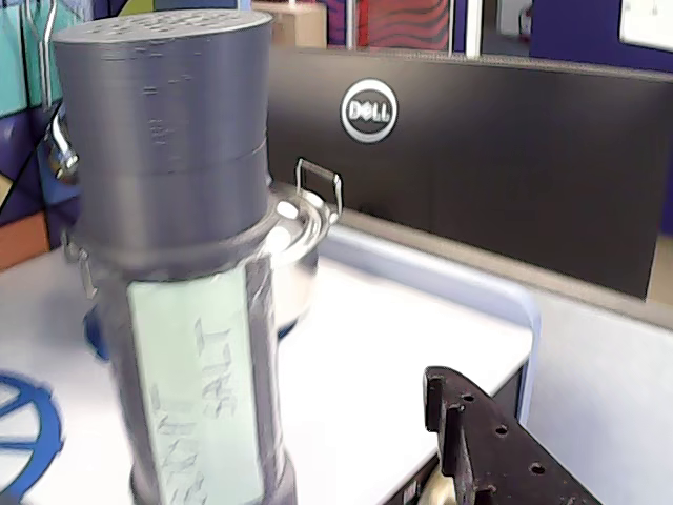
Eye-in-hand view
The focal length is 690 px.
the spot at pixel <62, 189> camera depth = 39.4 cm
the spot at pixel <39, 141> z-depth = 37.6 cm
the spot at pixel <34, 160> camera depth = 38.0 cm
